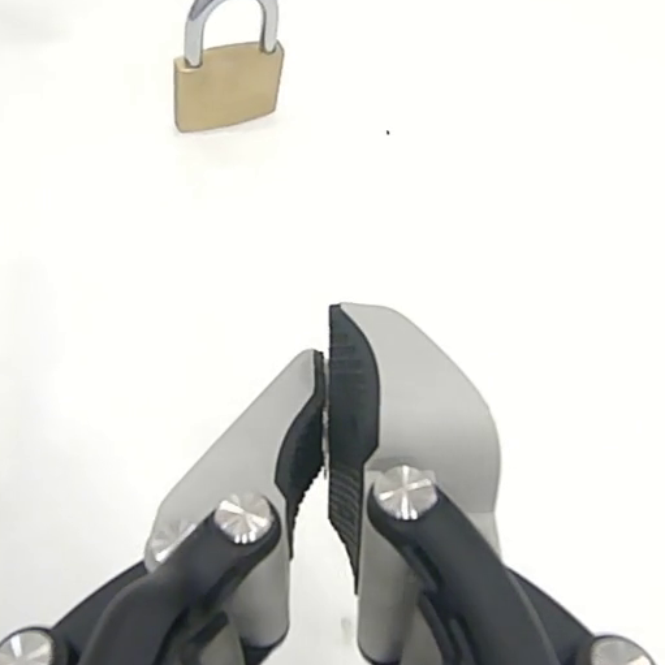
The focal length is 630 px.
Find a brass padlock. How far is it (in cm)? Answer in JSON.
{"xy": [223, 87], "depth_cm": 25.1}
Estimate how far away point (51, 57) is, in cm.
26.9
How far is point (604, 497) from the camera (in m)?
0.212
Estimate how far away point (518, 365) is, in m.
0.231
